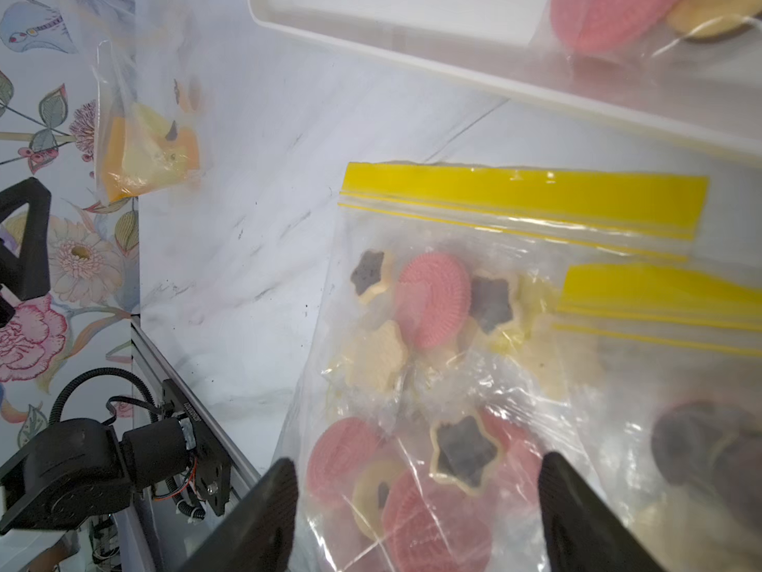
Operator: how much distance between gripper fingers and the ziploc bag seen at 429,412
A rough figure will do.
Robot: Approximately 9 centimetres.
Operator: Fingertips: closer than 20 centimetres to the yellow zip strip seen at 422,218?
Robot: Yes
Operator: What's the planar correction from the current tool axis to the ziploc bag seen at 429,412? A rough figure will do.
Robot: Right: 1 centimetre, down: 5 centimetres.
